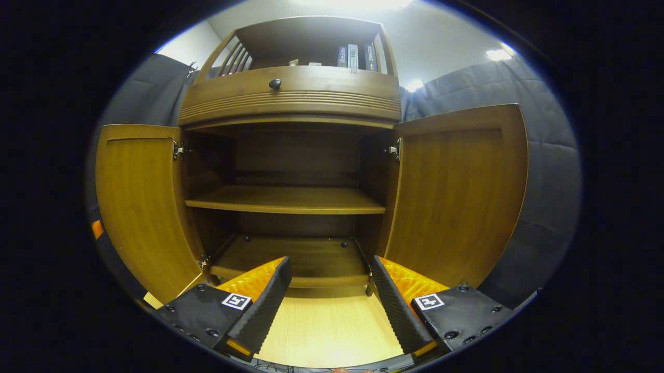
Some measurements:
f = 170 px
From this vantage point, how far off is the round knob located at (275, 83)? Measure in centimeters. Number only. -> 23.0
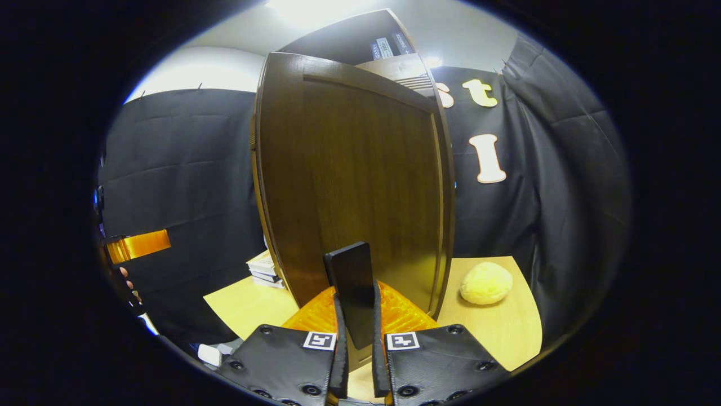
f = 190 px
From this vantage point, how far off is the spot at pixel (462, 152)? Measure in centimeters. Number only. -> 59.2
